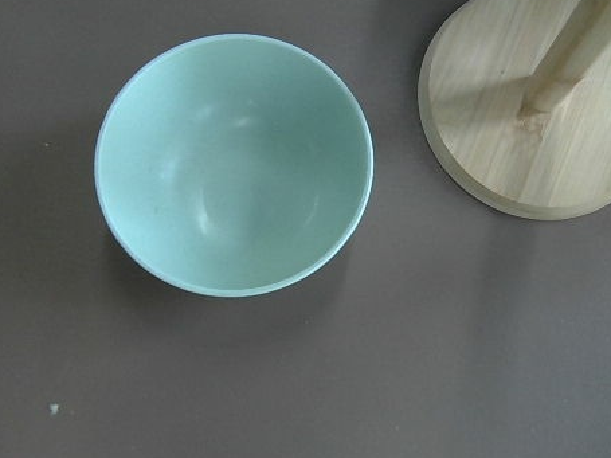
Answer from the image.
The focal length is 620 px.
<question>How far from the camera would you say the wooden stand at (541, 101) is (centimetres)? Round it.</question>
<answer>36 centimetres</answer>
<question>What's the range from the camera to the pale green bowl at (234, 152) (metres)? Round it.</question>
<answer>0.35 metres</answer>
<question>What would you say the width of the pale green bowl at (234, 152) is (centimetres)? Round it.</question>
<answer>13 centimetres</answer>
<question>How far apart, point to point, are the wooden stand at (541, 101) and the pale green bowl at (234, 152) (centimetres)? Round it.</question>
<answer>18 centimetres</answer>
